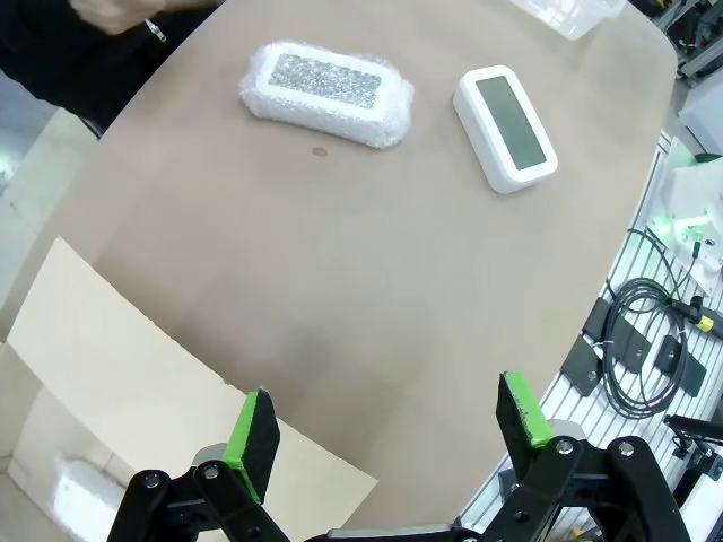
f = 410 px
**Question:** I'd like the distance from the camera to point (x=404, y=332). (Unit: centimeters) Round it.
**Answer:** 41 centimeters

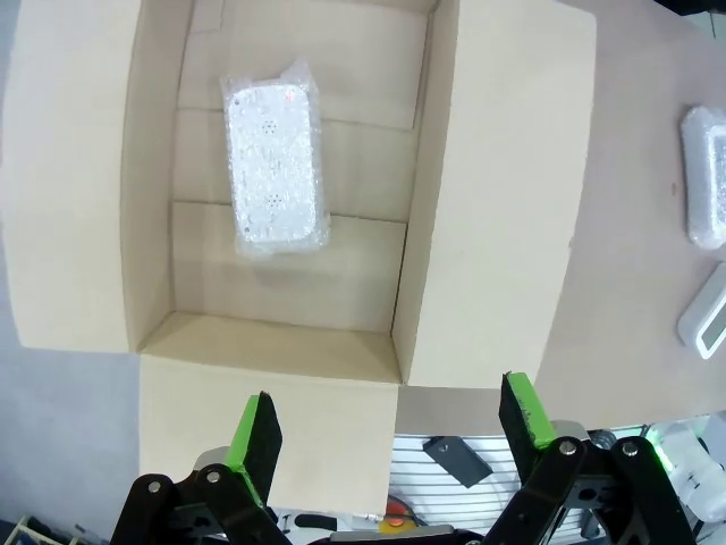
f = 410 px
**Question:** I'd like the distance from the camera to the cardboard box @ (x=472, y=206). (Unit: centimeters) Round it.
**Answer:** 30 centimeters

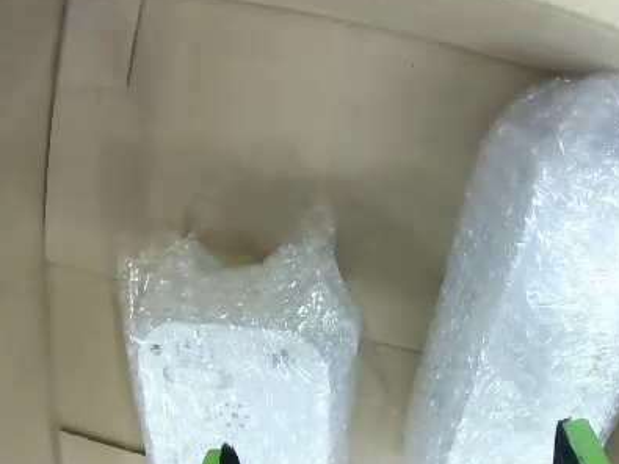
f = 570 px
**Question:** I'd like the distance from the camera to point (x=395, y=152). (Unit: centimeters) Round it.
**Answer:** 21 centimeters

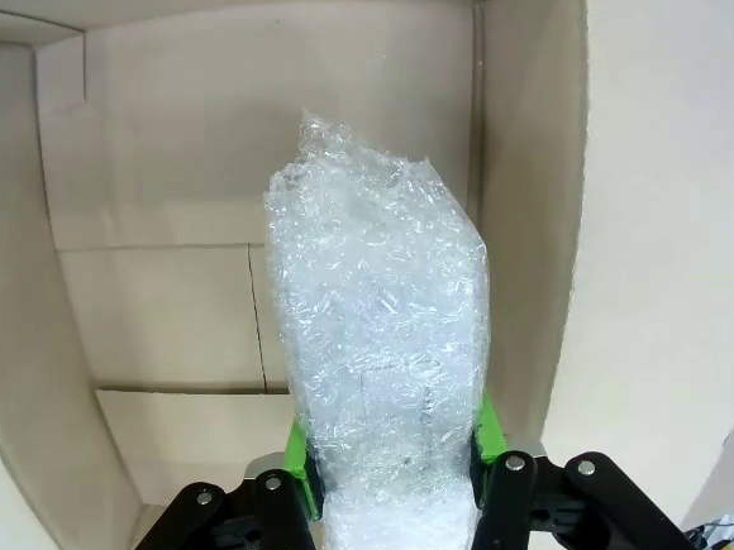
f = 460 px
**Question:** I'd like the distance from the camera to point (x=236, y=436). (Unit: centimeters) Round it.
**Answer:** 28 centimeters

